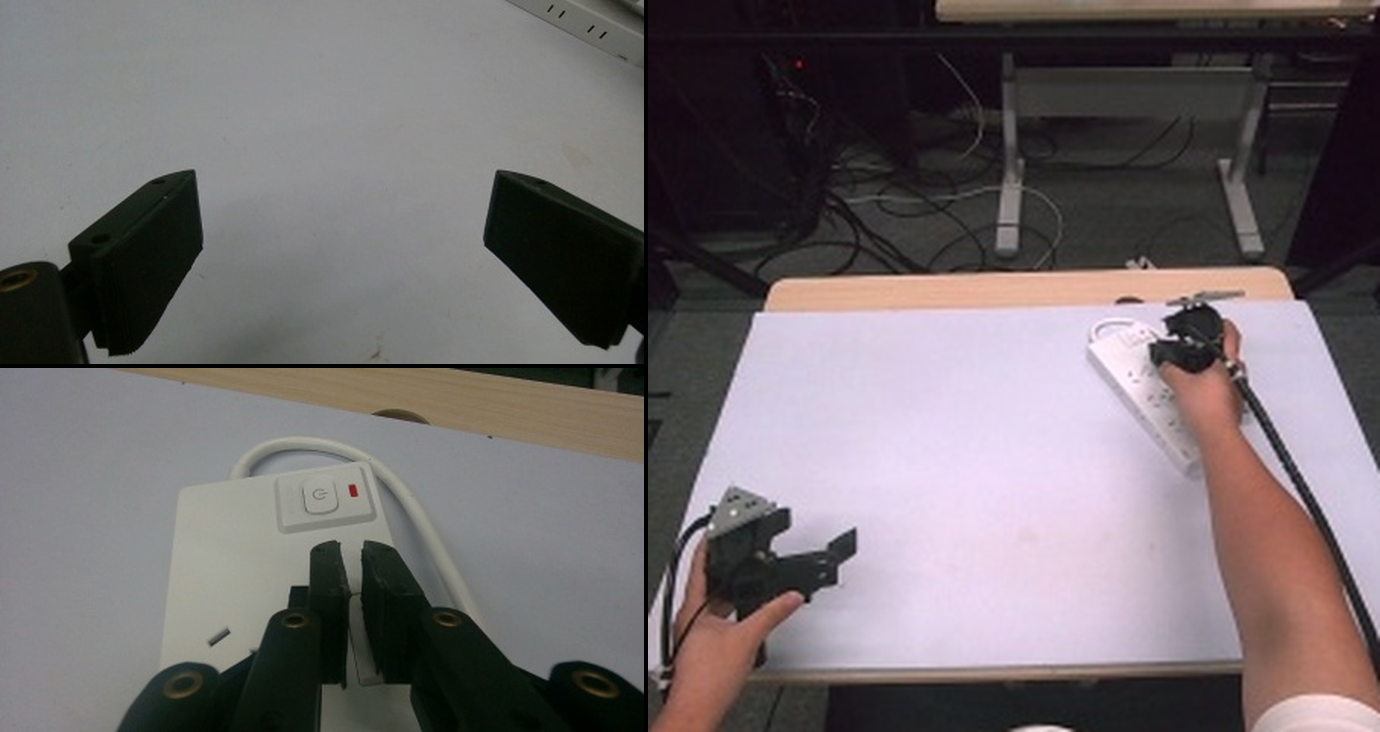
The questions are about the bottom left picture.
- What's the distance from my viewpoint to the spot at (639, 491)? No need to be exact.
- Around 16 cm
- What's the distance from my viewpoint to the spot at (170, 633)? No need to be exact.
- Around 11 cm
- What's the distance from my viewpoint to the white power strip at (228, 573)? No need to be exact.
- Around 12 cm
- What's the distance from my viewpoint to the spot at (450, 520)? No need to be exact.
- Around 16 cm
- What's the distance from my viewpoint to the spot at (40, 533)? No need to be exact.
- Around 17 cm
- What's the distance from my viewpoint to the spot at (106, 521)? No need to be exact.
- Around 17 cm
